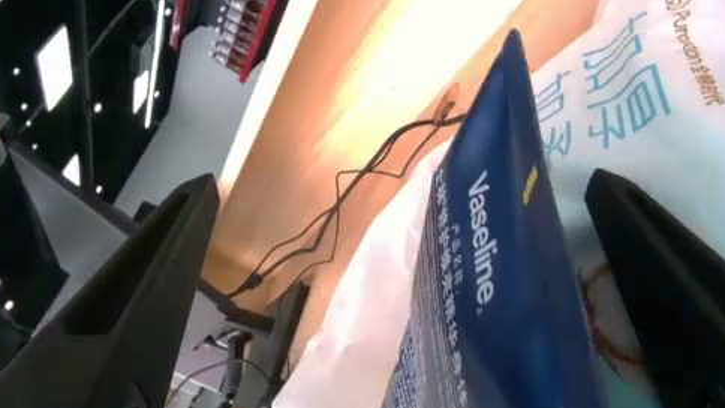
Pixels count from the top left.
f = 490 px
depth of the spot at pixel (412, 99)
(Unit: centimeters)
about 56.1 centimeters
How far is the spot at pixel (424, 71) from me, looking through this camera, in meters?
about 0.524 meters
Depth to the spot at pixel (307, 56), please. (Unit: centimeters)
about 48.4 centimeters
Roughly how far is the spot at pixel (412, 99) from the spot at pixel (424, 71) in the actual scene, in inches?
about 1.7 inches
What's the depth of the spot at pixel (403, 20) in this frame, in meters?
about 0.470 meters
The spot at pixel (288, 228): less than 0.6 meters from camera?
no
